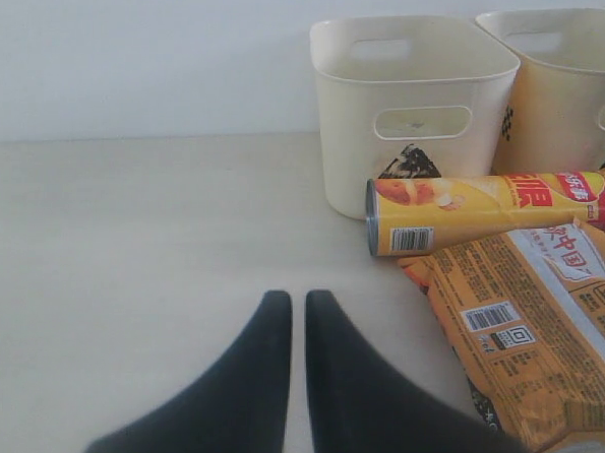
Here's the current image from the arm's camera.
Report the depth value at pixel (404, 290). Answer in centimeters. 40.3cm
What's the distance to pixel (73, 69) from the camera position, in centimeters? 62.4cm
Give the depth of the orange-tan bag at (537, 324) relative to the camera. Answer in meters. 0.308m
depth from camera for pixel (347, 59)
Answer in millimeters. 610mm
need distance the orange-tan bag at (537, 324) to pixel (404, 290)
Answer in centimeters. 11.3cm
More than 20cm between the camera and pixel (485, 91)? Yep
